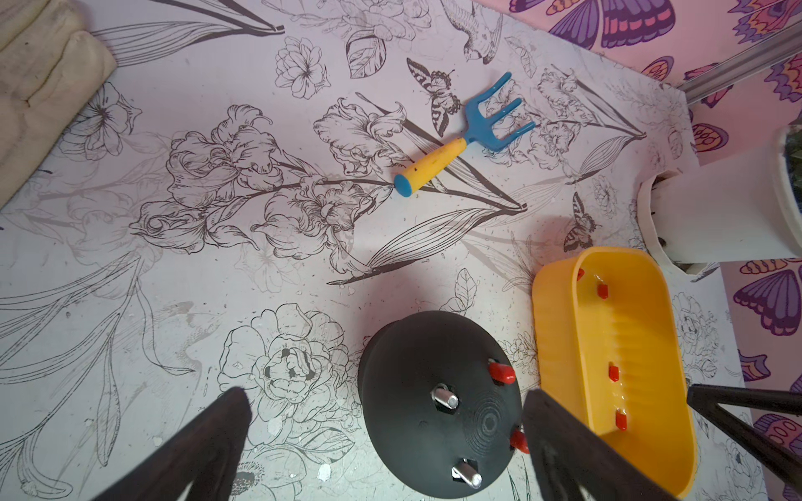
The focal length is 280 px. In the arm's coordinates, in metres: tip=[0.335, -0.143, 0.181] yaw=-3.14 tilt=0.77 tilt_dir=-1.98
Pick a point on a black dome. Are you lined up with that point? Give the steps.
Black dome: at (433, 433)
Spot straight below the gripper: (318, 347)
Offset right in the image ≈ 0.054 m
Offset up in the image ≈ -0.036 m
Image right, in the arm's axes = (cos(yaw), sin(yaw)) = (cos(-3.14), sin(-3.14)) = (-1.000, -0.002)
Image up, in the arm's axes = (-sin(yaw), cos(yaw)) = (0.002, -1.000)
Move = offset right × image right + offset up × image up = 0.054 × (-1.000, -0.002) + (-0.036) × (0.002, -1.000) = (-0.054, 0.036) m
New position = tip + move = (0.335, -0.143) + (-0.054, 0.036) = (0.281, -0.107) m
Length of the move = √((-0.054)² + 0.036²) = 0.065 m
Lined up (within 0.02 m)? 0.065 ≥ 0.02, so no
